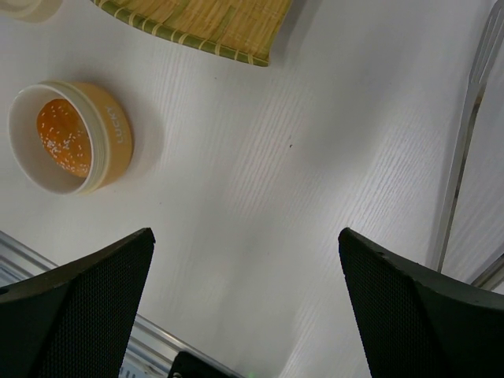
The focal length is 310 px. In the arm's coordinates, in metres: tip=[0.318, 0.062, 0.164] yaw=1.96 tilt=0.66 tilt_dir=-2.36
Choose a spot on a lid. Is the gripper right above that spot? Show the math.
Lid: at (37, 13)
Where the gripper would land: (293, 172)
Error right in the image ≈ -0.266 m
Error up in the image ≈ 0.149 m
Image right, in the arm's axes = (cos(yaw), sin(yaw)) = (cos(1.96), sin(1.96)) = (-0.379, 0.925)
Image up, in the arm's axes = (-sin(yaw), cos(yaw)) = (-0.925, -0.379)
Move = error right * image right + error up * image up = -0.266 * (-0.379, 0.925) + 0.149 * (-0.925, -0.379) = (-0.037, -0.303) m
Target = tip + move = (0.318, 0.062) + (-0.037, -0.303) = (0.281, -0.241) m
Distance to move = sqrt((-0.037)^2 + (-0.303)^2) = 0.305 m
Lined up (within 0.02 m)? 0.305 >= 0.02, so no
